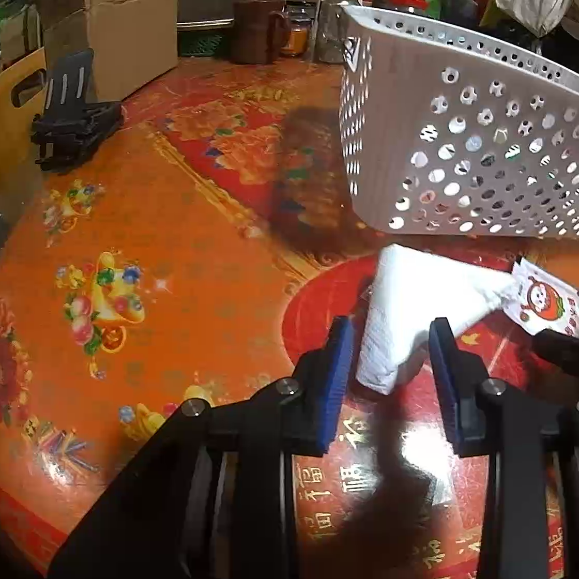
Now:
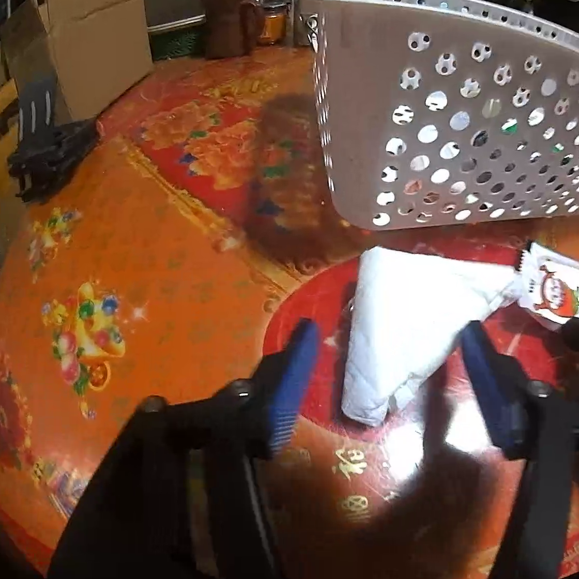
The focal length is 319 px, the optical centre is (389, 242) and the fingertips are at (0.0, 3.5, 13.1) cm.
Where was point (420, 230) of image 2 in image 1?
[428, 237]
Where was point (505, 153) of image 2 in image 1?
[508, 175]
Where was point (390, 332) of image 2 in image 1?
[404, 312]
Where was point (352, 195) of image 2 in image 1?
[375, 199]
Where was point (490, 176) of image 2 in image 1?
[493, 193]
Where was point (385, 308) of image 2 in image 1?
[401, 294]
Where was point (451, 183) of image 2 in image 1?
[459, 197]
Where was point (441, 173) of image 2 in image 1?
[452, 187]
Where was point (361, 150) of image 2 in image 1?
[389, 160]
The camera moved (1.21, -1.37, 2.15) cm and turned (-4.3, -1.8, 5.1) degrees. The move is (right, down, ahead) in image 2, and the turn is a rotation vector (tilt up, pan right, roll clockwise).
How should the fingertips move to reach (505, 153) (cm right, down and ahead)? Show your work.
Same point in image 1: (508, 175)
Lens distortion: small
Corrected for the turn = (508, 175) rotated by (4.3, 1.8, -5.1) degrees = (514, 137)
Disparity in y = 137 - 153 = -16 px
Pixels from centre = 137 - 242 = -105 px
Depth = (focal length · move down - pixels from centre · move ahead) / disparity = (319 · (-1.37) - (-105) · 2.15) / (-16) = (-437.03 - (-225.75)) / (-16) = -211.28 / (-16) = 13.2 cm
Right of the camera ≈ 5.2 cm
Down from the camera ≈ -4.0 cm
From the fingertips = (right, down, depth) - fingertips = (5.2, -4.0, 13.2) - (0.0, 3.5, 13.1) = (5.2, -7.5, 0.1) cm
Between the fingers? no
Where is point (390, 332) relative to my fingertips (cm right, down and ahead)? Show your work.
Same point in image 1: (404, 312)
Lens distortion: small
Corrected for the turn = (404, 312) rotated by (4.3, 1.8, -5.1) degrees = (419, 285)
Disparity in y = 285 - 332 = -47 px
Pixels from centre = 285 - 242 = 43 px
Depth = (focal length · move down - pixels from centre · move ahead) / disparity = (319 · (-1.37) - 43 · 2.15) / (-47) = (-437.03 - 92.45) / (-47) = -529.48 / (-47) = 11.3 cm
Right of the camera = (x - centre x) · depth / focal length = (390 - 389) · 11.3 / 319 = 0.0 cm
Down from the camera = (y - centre y) · depth / focal length = (332 - 242) · 11.3 / 319 = 3.2 cm
From the fingertips = (right, down, depth) - fingertips = (0.0, 3.2, 11.3) - (0.0, 3.5, 13.1) = (0.0, -0.3, -1.8) cm
Between the fingers? yes
